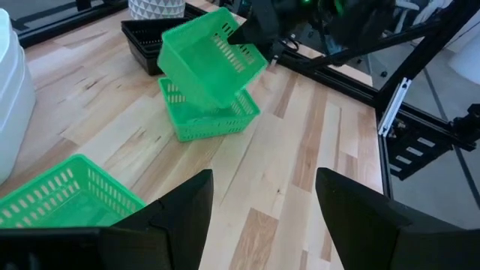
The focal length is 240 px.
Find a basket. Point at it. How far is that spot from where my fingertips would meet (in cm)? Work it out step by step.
Where the fingertips would meet: at (264, 180), depth ~ 11.0 cm
Basket: at (211, 67), depth ~ 41.3 cm
Ahead = object depth - fingertip depth = 41.3 - 11.0 = 30.3 cm
Right of the fingertips ~ -6.3 cm
Down from the fingertips ~ -13.9 cm
Distance = sqrt(ahead**2 + right**2 + down**2) = sqrt(30.3**2 + (-6.3)**2 + (-13.9)**2) = 33.9 cm
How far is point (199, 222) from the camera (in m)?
0.08
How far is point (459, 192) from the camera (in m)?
1.95
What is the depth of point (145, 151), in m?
0.38
